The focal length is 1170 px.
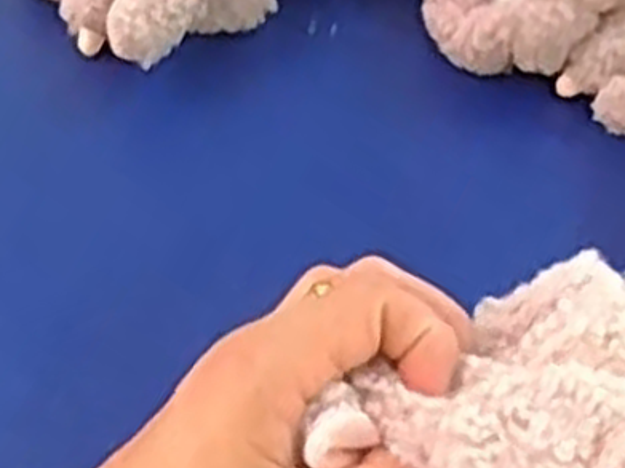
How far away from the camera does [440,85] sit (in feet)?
1.811

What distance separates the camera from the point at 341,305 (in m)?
0.326

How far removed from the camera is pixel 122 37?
1.649 feet

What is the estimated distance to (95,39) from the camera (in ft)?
1.763

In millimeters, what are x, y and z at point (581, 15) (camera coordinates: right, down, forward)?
(114, -93, 512)

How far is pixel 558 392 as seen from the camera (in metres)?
0.319

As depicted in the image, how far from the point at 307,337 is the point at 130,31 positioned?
22.9cm

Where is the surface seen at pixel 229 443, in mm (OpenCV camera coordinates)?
(-23, 57, 314)

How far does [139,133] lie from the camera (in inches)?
20.45

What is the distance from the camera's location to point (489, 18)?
20.35 inches

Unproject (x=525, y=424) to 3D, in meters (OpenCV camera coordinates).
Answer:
(0.057, 0.051, 0.314)

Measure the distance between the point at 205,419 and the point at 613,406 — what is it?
109 mm

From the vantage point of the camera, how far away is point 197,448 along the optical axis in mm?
316

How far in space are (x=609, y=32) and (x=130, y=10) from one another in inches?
8.21

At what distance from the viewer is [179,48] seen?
545 mm
